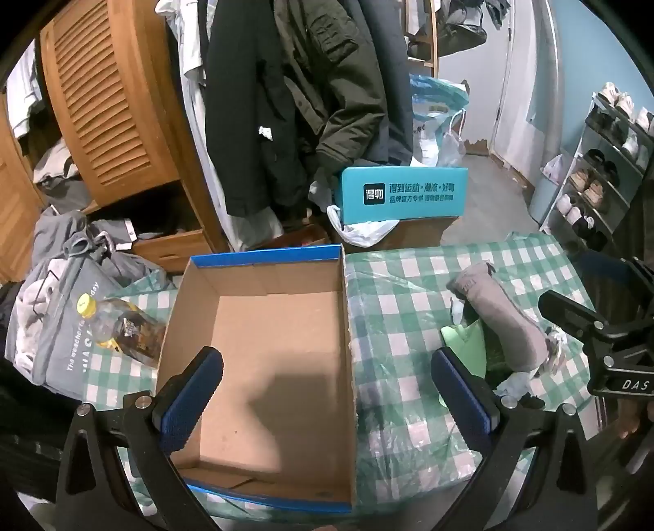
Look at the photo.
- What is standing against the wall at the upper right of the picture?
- A shoe rack
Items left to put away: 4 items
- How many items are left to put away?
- 4 items
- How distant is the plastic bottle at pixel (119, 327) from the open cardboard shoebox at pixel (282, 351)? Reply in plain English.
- The distance of the open cardboard shoebox at pixel (282, 351) from the plastic bottle at pixel (119, 327) is about 24.3 centimetres.
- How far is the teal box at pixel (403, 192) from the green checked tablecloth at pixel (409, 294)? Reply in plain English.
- The real-world distance between the teal box at pixel (403, 192) and the green checked tablecloth at pixel (409, 294) is approximately 27.4 centimetres.
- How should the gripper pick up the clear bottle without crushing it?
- Grip its body gently
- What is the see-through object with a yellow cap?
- Bottle
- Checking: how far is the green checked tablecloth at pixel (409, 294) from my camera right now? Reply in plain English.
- The camera sees the green checked tablecloth at pixel (409, 294) at a depth of 40.5 centimetres.
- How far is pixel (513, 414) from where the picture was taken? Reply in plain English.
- The estimated depth of pixel (513, 414) from the camera is 5.2 centimetres.
